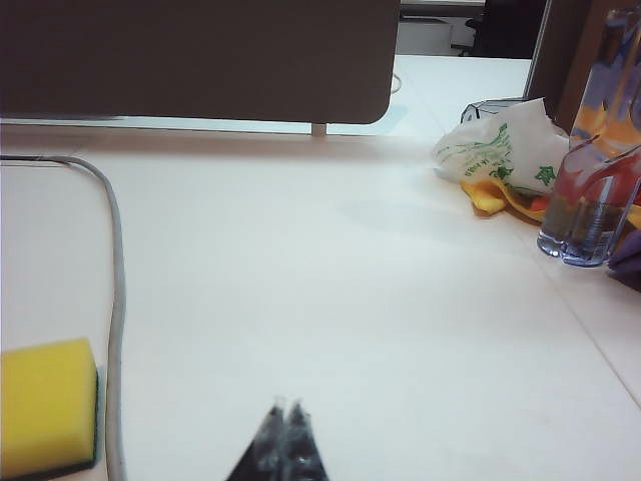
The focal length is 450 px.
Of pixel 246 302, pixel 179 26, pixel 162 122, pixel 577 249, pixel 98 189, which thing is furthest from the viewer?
pixel 162 122

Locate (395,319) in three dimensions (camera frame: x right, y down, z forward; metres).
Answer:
(0.051, 0.059, 0.337)

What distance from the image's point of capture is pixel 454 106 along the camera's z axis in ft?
2.738

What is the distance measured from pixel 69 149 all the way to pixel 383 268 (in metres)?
0.480

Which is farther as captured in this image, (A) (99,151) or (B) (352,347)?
(A) (99,151)

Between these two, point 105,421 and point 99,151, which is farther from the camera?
point 99,151

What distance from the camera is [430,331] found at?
0.327 m

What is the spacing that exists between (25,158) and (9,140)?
0.298ft

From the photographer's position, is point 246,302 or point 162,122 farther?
point 162,122

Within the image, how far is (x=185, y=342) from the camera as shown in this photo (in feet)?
1.030

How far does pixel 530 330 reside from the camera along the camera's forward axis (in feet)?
1.084

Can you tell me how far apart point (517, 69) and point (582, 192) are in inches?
34.90

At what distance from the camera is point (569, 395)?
281 millimetres

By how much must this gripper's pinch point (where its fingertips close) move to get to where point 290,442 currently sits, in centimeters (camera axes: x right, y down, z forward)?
(-1.0, 7.4, 15.4)

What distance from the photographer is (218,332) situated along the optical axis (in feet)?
1.057

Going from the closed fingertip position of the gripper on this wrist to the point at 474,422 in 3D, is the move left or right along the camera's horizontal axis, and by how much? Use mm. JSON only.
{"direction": "right", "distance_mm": 94}

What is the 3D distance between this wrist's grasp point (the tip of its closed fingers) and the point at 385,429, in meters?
0.182

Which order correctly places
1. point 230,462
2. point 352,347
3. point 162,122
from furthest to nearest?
point 162,122 > point 352,347 > point 230,462

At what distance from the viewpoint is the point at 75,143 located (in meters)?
0.641

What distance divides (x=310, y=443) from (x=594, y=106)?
323 millimetres

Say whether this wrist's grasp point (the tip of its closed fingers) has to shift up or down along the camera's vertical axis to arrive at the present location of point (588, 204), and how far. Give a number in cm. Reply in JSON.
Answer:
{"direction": "up", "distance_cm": 6.5}

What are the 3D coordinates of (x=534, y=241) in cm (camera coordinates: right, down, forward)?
(19.9, 0.2, 43.8)

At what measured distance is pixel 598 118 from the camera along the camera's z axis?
14.00 inches

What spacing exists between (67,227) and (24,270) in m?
0.071

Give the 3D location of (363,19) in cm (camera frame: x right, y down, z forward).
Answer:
(4.6, -27.4, 57.1)

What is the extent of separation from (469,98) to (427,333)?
2.237ft

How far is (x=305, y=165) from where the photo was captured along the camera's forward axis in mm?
589
